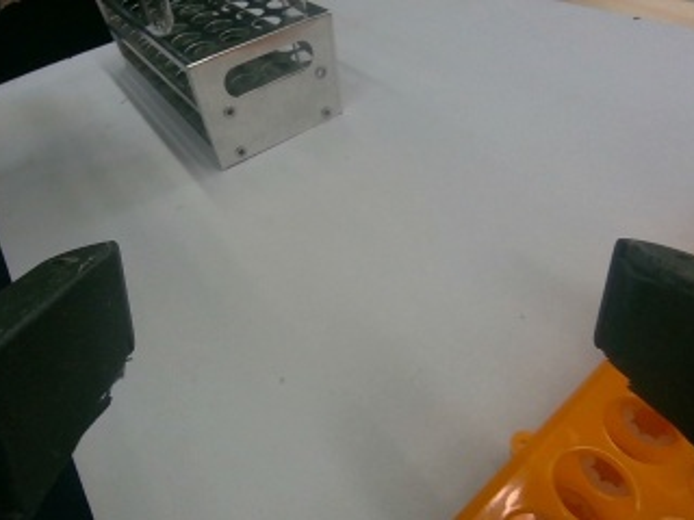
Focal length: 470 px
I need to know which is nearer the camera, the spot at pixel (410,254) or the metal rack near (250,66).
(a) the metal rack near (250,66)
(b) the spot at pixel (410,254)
(b)
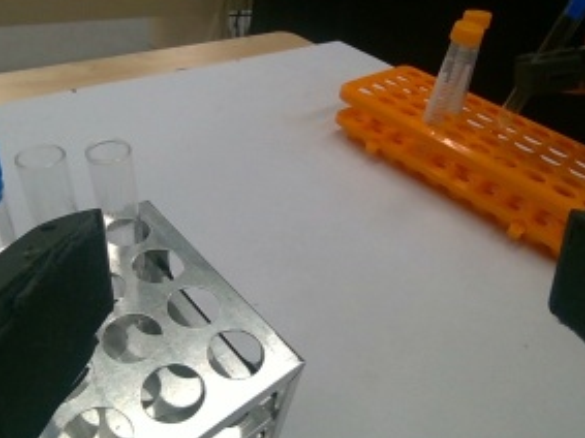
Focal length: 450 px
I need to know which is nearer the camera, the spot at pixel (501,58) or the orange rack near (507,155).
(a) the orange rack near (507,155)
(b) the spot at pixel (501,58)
(a)
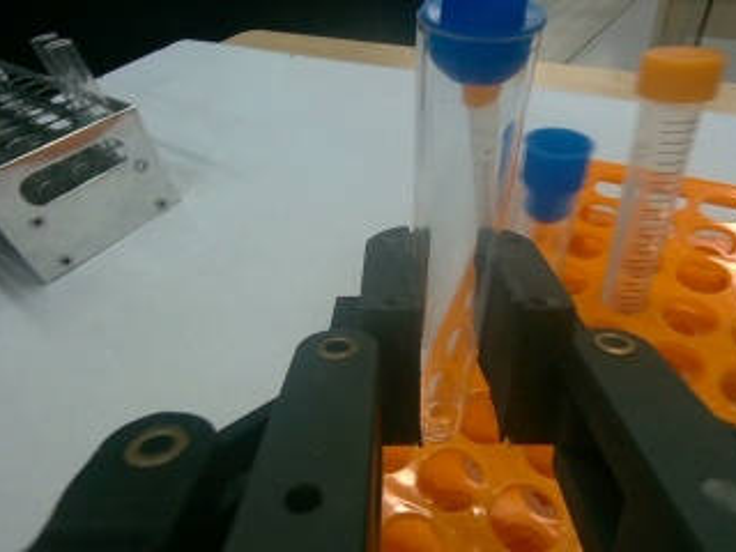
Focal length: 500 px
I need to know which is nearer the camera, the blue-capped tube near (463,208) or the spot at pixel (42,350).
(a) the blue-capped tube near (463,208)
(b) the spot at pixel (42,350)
(a)
